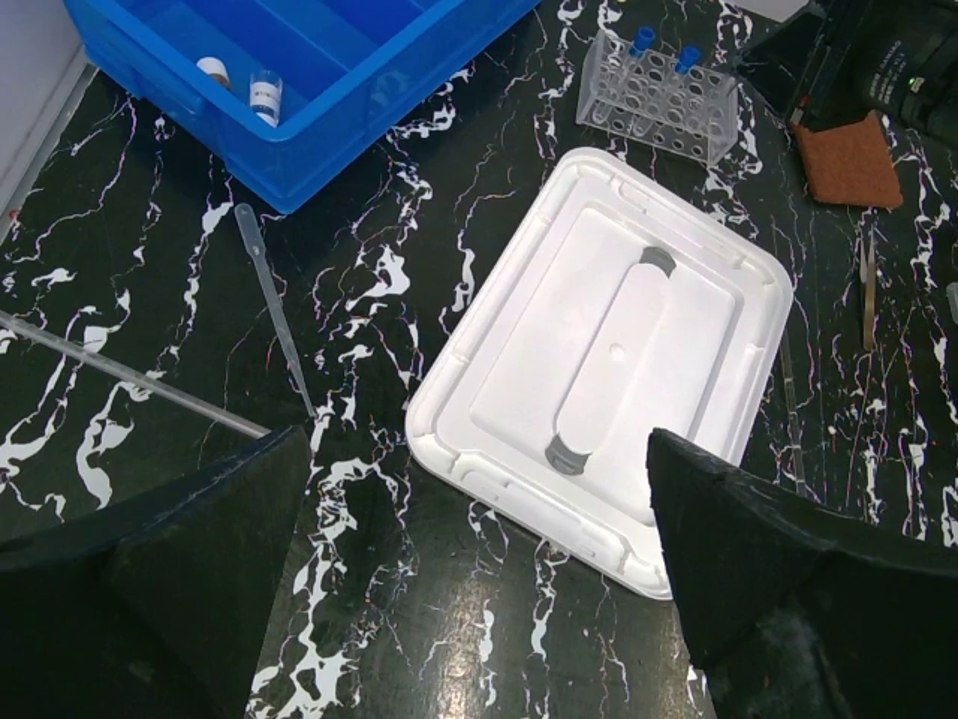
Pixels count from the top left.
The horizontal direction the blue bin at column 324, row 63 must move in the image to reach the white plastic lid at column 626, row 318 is right.
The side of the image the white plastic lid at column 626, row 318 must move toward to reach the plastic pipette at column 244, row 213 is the left.
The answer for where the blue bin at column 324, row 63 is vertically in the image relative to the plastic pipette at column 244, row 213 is up.
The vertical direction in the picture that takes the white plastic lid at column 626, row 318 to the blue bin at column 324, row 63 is up.
